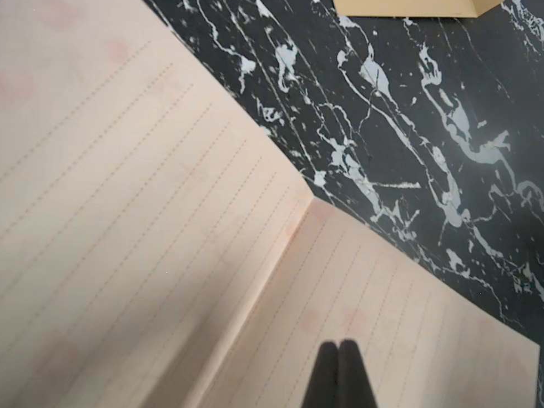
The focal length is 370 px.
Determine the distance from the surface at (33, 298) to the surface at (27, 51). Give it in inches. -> about 2.4 in
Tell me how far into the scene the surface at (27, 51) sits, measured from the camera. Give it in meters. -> about 0.110 m
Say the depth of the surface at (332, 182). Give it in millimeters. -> about 156 mm
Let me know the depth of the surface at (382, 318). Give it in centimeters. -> about 14.8 cm
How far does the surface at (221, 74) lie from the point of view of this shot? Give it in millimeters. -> about 143 mm
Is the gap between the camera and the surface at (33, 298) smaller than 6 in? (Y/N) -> Y
